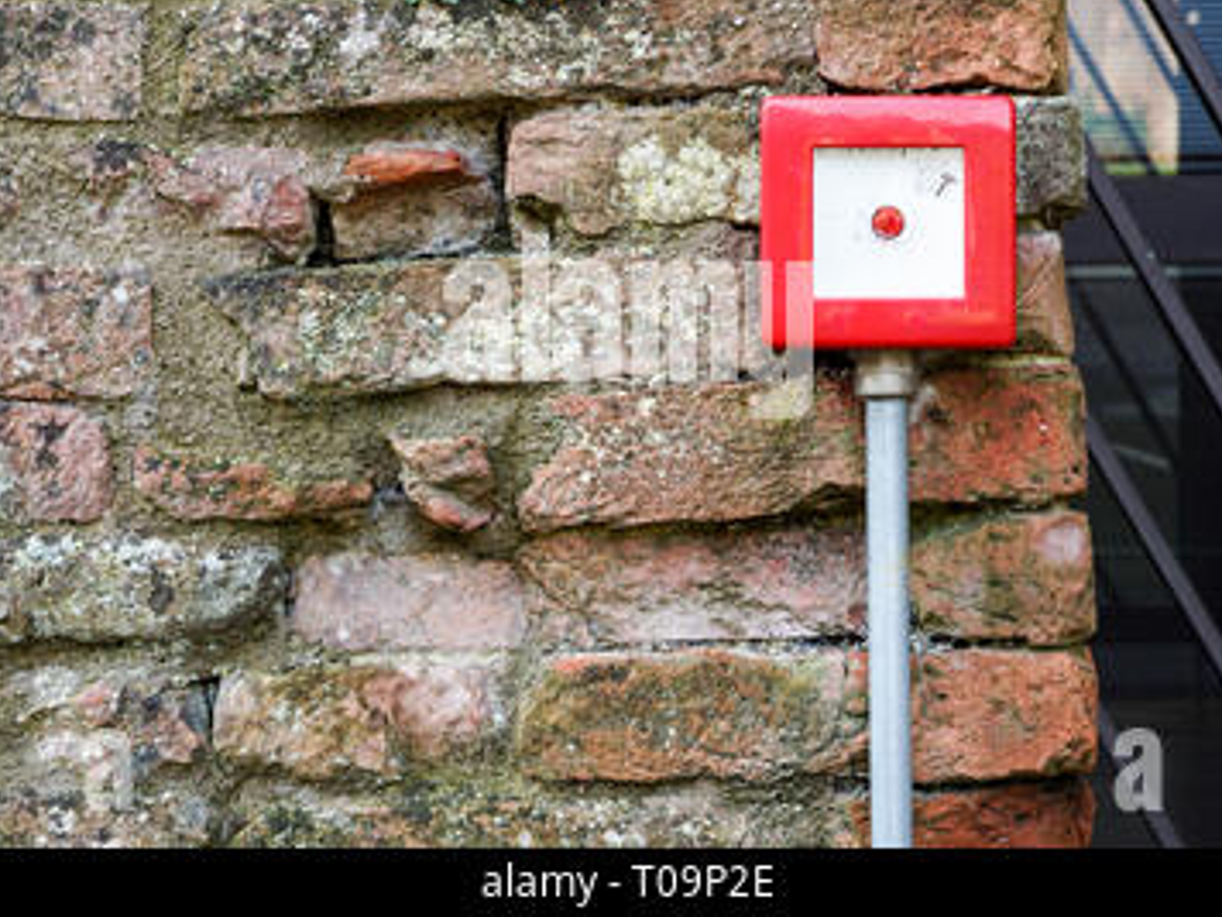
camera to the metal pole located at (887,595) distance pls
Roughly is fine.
1.12 metres
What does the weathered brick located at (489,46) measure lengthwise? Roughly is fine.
0.32 metres
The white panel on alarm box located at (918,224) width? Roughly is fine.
0.07 metres
